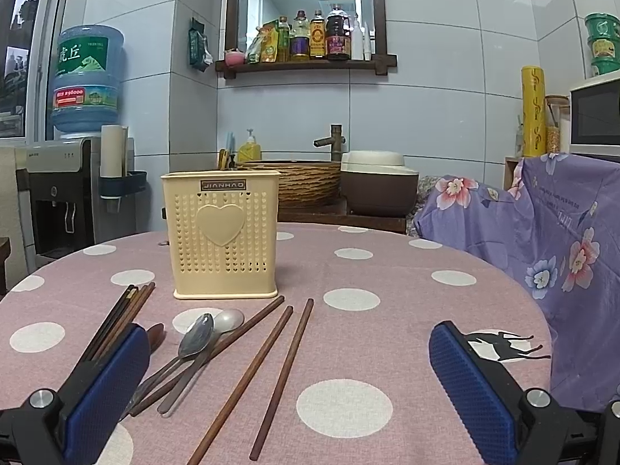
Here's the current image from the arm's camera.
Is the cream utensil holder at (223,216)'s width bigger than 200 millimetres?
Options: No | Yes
No
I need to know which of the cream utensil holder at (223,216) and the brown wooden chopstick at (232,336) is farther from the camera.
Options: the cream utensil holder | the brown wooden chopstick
the cream utensil holder
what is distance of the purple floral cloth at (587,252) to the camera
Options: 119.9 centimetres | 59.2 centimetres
59.2 centimetres
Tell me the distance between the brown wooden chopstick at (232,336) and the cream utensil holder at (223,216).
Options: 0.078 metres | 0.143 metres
0.143 metres
